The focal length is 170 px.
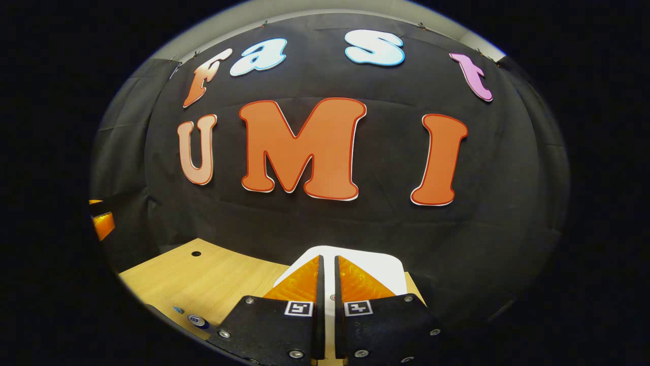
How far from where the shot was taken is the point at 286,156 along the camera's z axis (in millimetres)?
413

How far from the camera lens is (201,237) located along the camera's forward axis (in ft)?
2.177

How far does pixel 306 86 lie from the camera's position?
0.351m

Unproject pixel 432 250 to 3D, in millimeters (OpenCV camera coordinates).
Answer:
(396, 264, 465)

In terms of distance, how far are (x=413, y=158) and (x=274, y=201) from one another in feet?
1.373

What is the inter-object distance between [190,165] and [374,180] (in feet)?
2.239

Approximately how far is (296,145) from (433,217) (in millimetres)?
471

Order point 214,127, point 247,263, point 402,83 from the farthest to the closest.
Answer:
point 247,263 → point 214,127 → point 402,83

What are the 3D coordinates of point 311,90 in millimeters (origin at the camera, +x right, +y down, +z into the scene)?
(-37, -289, 353)

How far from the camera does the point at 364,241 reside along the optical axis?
0.486 metres

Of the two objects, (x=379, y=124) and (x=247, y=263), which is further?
(x=247, y=263)

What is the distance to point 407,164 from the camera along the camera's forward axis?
386mm

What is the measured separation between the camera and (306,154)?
40.4cm

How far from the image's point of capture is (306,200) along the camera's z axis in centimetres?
45.7

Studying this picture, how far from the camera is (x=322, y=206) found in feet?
1.503

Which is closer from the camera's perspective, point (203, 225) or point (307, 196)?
point (307, 196)

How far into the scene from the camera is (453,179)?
372 millimetres

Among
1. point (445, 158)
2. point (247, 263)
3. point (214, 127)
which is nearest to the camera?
point (445, 158)

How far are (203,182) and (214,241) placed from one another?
37.4 centimetres

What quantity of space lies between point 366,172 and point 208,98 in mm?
621

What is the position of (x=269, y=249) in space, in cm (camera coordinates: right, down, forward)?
(-22.3, 27.5, 57.6)

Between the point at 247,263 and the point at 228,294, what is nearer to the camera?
the point at 228,294

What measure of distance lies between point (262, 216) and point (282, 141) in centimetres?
28.7
